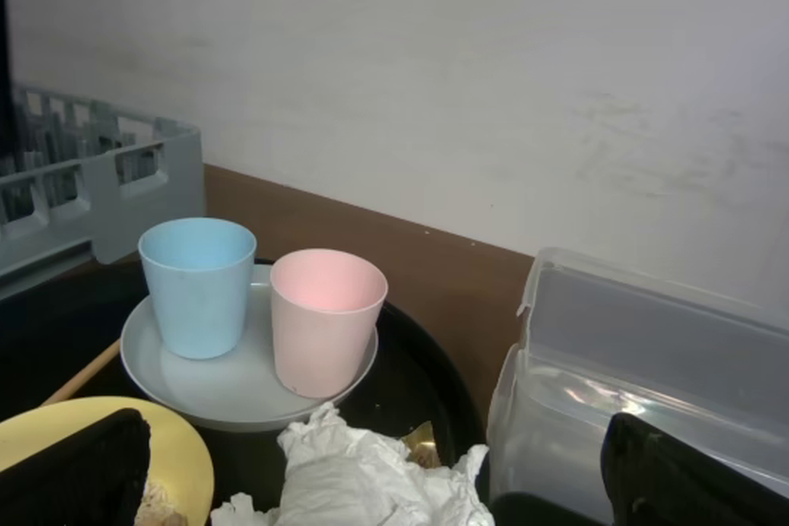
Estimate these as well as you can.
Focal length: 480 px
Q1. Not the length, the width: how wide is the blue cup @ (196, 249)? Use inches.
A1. It's about 2.5 inches across.

